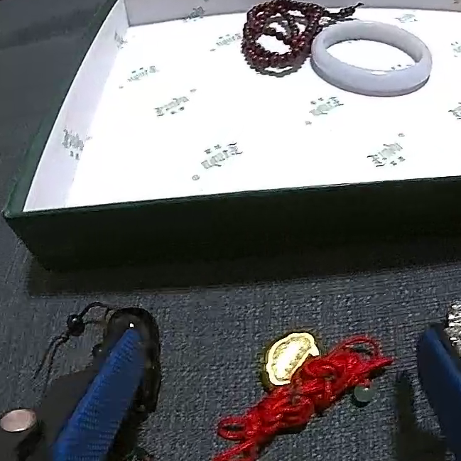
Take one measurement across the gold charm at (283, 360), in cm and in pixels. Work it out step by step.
Real size ~ 2.1 cm
Opposite edges: (262, 381), (311, 334)
Apparent size = sqrt((311 - 262)**2 + (381 - 334)**2) = 68 px
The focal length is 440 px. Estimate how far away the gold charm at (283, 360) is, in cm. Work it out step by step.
Depth = focal length * real size / apparent size = 440 * 2.1 / 68 = 13.6 cm
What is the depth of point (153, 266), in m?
0.153
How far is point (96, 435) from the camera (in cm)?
8.0
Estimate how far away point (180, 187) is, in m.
0.178
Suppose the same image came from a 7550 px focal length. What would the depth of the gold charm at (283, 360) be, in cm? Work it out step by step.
Depth = focal length * real size / apparent size = 7550 * 2.1 / 68 = 233.2 cm
